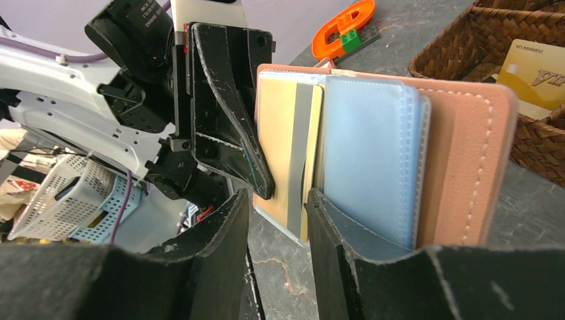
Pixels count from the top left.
Which is closer to the end-of-arm tool, the brown woven divided basket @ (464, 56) or the card holder @ (375, 109)? Use a full sentence. Of the card holder @ (375, 109) and the brown woven divided basket, the fingertips are closer to the card holder.
How far does the arm still need to advance before the fingertips are even with the gold credit card @ (532, 73) (cm)? No need to be exact. Use a full sentence. Measured along the approach axis, the fingertips are short of the gold credit card @ (532, 73) by 16 centimetres.
what sideways move puts the gripper in line with the gold credit card @ (532, 73) (cm)? No need to be exact. Use a full sentence. To be in line with the gold credit card @ (532, 73), the fingertips should slide 25 centimetres right.
